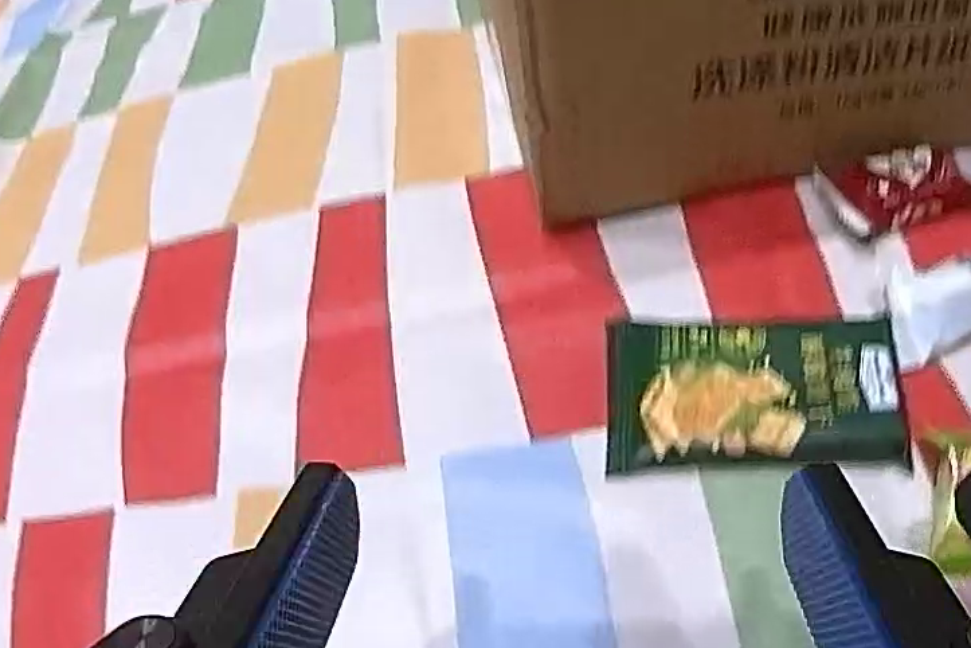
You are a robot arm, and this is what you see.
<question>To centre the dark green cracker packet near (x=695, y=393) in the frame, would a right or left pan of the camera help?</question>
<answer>Right</answer>
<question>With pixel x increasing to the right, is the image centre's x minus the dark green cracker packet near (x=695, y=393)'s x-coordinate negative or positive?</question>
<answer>Negative</answer>
